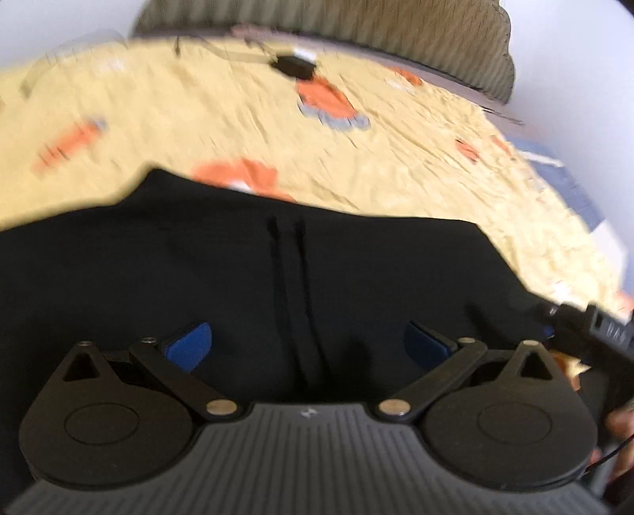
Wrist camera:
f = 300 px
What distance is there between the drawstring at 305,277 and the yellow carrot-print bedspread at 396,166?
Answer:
20.7 centimeters
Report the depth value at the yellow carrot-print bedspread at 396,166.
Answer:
32.7 centimeters
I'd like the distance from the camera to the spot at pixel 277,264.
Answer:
19.3 centimeters
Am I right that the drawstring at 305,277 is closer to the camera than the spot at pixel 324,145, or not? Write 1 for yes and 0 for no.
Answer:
1
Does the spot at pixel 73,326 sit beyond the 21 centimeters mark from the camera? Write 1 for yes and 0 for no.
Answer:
0
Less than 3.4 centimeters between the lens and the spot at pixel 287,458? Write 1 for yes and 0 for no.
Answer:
0
